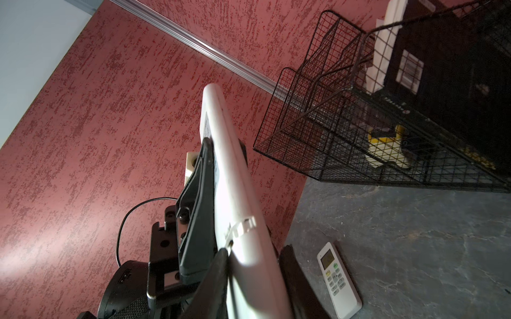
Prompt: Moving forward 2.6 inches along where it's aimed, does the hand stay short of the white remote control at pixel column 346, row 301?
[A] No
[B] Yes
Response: [B]

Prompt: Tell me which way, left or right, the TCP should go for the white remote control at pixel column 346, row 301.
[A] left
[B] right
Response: [B]

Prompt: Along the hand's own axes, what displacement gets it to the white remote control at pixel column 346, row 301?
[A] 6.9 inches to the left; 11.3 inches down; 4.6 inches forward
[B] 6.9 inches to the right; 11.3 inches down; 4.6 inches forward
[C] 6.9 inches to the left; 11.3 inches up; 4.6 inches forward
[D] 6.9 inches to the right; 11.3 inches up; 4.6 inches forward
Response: [B]

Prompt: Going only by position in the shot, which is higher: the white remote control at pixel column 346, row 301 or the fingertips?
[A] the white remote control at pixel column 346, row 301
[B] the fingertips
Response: [B]

